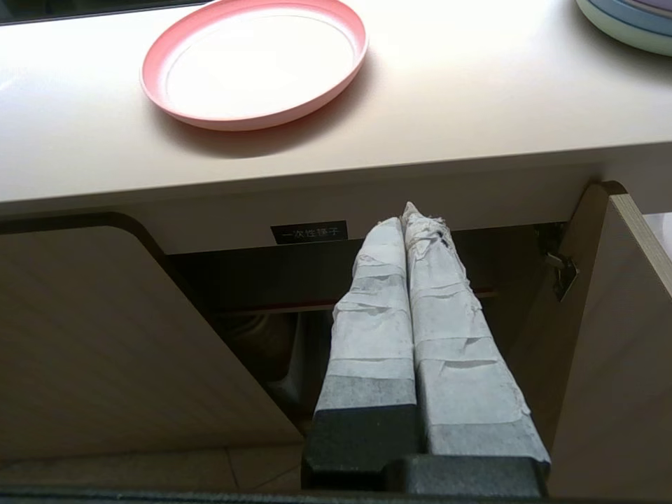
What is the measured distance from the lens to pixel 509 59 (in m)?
0.379

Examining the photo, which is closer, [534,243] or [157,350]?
[534,243]

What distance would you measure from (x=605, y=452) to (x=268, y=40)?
51.1 cm

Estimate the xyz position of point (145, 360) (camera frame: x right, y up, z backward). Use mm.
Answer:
(-257, -148, -623)

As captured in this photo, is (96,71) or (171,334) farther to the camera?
(171,334)

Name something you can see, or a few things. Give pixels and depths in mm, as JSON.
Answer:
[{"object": "swung-out door", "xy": [625, 349], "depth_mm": 350}, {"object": "small black label", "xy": [308, 232], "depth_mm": 400}]

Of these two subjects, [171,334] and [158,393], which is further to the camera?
[158,393]

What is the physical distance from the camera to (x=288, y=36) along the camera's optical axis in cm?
42.8

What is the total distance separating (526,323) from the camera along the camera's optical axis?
57.1cm

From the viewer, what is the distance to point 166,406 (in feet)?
2.652

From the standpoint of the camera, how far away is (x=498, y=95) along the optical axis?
1.164ft

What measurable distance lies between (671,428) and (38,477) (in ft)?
4.433

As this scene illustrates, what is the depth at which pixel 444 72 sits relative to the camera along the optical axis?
0.379 metres

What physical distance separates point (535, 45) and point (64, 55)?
0.445 m

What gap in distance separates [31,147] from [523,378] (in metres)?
0.631

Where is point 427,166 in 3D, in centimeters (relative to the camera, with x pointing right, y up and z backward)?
(6.7, 6.3, -32.7)

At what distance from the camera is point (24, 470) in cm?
116.3

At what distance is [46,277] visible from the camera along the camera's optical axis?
438 millimetres
